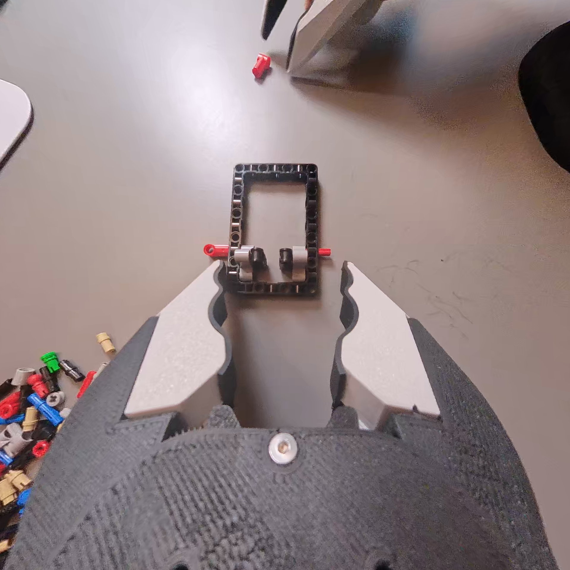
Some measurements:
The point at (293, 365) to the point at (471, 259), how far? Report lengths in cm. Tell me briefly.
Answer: Looks like 13.3cm.
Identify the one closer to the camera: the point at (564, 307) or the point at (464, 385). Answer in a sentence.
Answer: The point at (464, 385) is nearer the lens.
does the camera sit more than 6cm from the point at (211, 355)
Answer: yes
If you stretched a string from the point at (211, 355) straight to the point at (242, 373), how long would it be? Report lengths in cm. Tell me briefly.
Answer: 7.5cm or so.
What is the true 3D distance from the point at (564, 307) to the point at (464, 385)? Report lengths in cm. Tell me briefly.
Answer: Close to 14.7cm.
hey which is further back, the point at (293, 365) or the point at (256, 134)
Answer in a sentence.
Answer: That's the point at (256, 134).
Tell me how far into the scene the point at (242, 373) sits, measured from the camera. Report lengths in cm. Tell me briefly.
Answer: 14.3cm, roughly.
